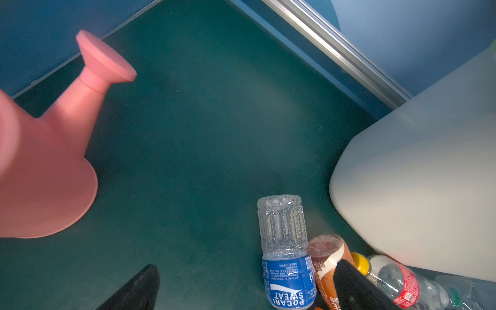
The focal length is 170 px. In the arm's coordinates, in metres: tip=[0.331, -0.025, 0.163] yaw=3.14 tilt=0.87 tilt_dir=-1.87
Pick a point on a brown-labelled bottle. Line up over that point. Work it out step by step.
Brown-labelled bottle: at (327, 257)
Going straight down, the gripper lands at: (204, 249)
Gap right in the picture ≈ 0.148 m
Gap up in the picture ≈ -0.010 m
Picture right, in the arm's axes = (cos(yaw), sin(yaw)) = (cos(3.14), sin(3.14)) = (-1.000, 0.002)
Picture up, in the arm's axes = (-sin(yaw), cos(yaw)) = (-0.002, -1.000)
Move = gap right × picture right + gap up × picture up = 0.148 × (-1.000, 0.002) + (-0.010) × (-0.002, -1.000) = (-0.148, 0.010) m
Target = tip + move = (0.331, -0.025) + (-0.148, 0.010) = (0.183, -0.015) m
Length of the move = √((-0.148)² + 0.010²) = 0.148 m
Already lined up (within 0.02 m)? 0.148 ≥ 0.02, so no
